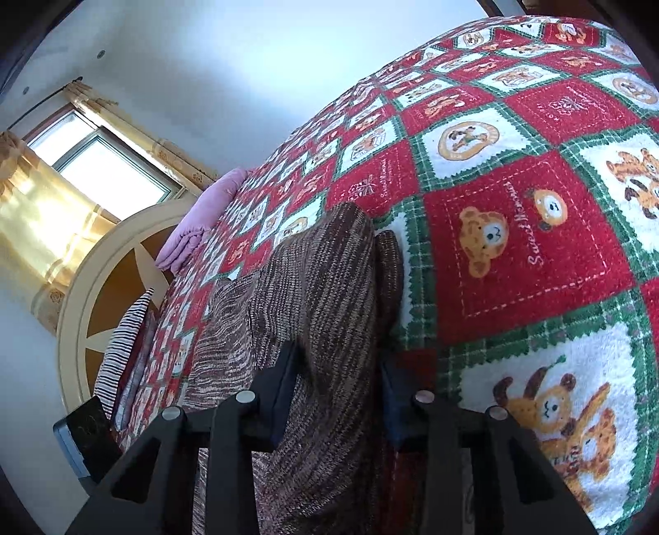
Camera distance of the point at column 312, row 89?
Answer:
141.7 centimetres.
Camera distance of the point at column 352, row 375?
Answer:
9.2 centimetres.
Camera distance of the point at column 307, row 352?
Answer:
9.9 centimetres.
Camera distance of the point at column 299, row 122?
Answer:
162.7 centimetres.
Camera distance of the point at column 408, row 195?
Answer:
15.2 centimetres.
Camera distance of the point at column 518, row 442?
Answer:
4.6 centimetres.
